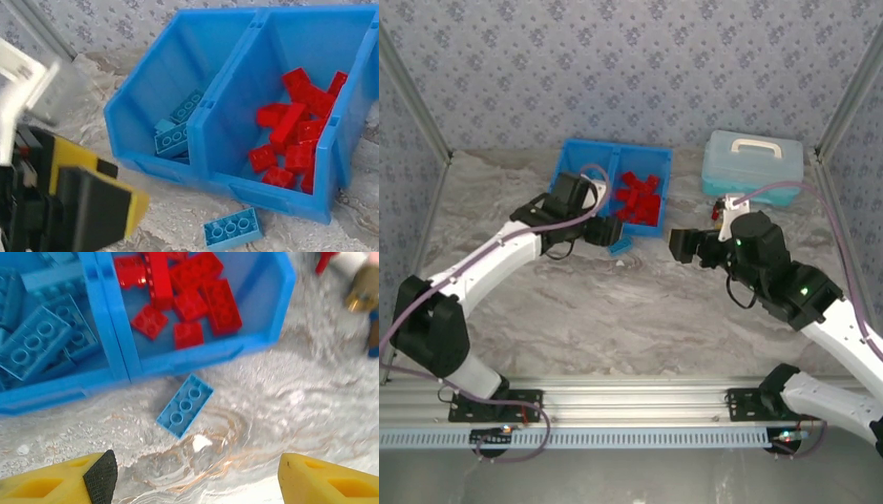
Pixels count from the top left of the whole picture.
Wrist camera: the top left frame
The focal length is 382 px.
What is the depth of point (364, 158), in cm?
44.9
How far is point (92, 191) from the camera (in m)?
0.24
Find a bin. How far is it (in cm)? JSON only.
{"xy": [163, 76], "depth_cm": 55.8}
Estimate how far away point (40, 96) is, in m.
0.24
